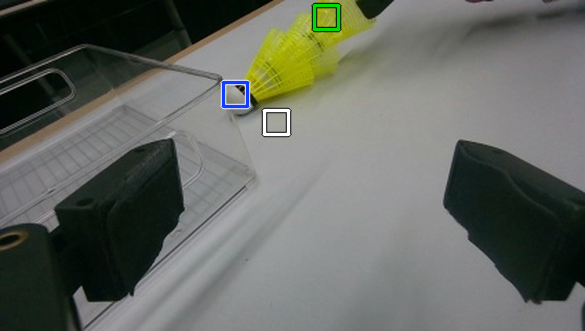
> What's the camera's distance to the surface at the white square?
27.2 centimeters
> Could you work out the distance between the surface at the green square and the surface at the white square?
11.4 centimeters
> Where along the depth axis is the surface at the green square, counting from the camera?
28.7 centimeters
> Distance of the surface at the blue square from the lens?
28.2 centimeters
